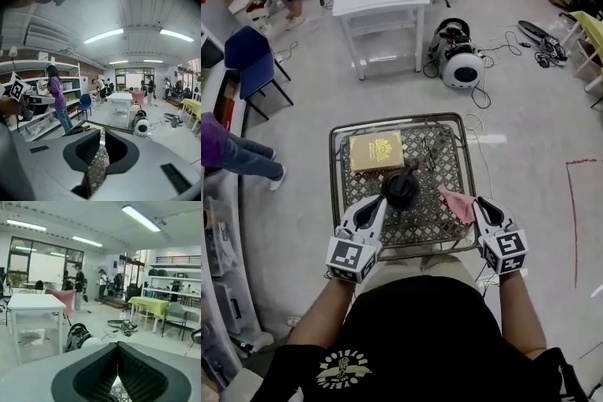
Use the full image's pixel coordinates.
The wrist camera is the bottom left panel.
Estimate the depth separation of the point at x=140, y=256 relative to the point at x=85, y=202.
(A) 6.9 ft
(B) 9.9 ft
(B) 9.9 ft

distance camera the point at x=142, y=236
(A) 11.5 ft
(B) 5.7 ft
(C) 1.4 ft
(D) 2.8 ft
(A) 11.5 ft

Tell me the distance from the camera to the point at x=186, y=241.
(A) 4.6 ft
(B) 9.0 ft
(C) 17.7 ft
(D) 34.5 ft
(B) 9.0 ft

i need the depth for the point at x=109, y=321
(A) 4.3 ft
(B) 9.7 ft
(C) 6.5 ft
(B) 9.7 ft

